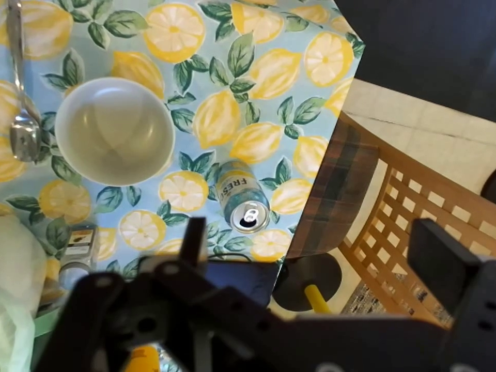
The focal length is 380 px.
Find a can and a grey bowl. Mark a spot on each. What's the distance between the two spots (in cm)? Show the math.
Can: pixel (242, 194), depth ≈ 51.1 cm
Grey bowl: pixel (115, 131), depth ≈ 53.3 cm
Gap in the image plane ≈ 19.9 cm
Depth gap = 53.3 − 51.1 = 2.2 cm
Distance = √(gap in the image plane² + depth gap²) = √(19.9² + 2.2²) = 20.0 cm
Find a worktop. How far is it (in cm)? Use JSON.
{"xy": [186, 144], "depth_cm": 57.2}
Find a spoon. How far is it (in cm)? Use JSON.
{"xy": [18, 82], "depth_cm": 48.1}
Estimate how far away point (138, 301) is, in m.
0.110
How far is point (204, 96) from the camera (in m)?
0.545
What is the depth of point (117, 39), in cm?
48.6
